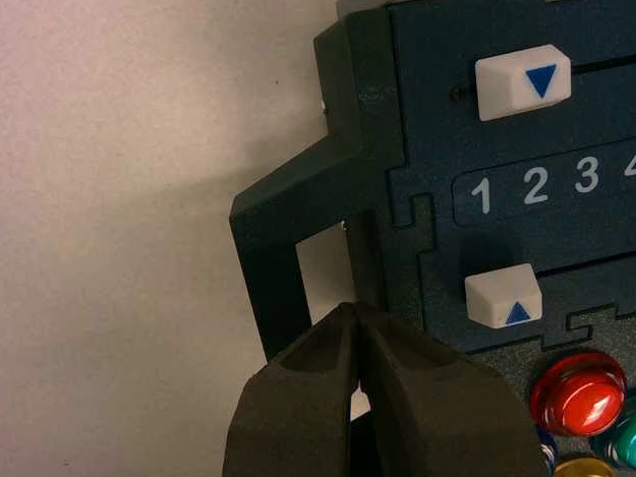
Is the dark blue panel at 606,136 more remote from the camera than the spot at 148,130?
no
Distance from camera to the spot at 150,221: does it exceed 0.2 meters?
no
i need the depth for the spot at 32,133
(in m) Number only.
0.129
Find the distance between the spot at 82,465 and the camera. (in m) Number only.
0.176
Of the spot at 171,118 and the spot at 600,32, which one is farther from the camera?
spot at 171,118
